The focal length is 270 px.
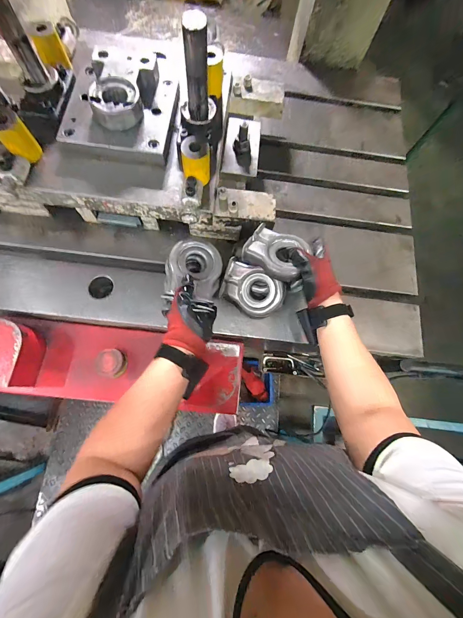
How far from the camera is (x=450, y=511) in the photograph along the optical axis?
196 mm

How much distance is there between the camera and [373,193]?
68.9 cm

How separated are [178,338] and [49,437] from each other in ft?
4.456

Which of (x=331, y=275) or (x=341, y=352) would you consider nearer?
(x=341, y=352)

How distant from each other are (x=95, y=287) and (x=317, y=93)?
78.8 cm

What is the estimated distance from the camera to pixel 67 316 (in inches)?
21.22

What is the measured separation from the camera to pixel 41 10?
2.724ft

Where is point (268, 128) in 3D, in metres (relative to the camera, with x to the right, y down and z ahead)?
(0.098, -0.473, 0.704)

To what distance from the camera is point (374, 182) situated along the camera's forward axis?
698 millimetres

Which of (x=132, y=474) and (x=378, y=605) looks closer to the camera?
(x=378, y=605)

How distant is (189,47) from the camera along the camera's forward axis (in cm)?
42.0

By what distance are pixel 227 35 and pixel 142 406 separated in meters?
1.589

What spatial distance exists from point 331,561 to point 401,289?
60.5 cm

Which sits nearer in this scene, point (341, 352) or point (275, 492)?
point (275, 492)

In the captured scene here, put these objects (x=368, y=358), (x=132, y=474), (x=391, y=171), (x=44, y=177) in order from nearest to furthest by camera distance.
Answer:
(x=132, y=474), (x=368, y=358), (x=44, y=177), (x=391, y=171)

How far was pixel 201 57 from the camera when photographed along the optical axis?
0.434 metres

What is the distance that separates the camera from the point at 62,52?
0.560m

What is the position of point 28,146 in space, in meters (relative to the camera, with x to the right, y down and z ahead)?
(-0.376, -0.301, 0.497)

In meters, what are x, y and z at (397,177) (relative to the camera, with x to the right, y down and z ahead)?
(0.421, -0.334, 0.681)

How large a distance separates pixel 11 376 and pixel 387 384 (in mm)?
633

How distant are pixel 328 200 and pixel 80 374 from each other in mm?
710

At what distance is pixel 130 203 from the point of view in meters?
0.520

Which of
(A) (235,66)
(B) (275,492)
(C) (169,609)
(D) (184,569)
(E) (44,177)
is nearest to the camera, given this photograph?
(C) (169,609)
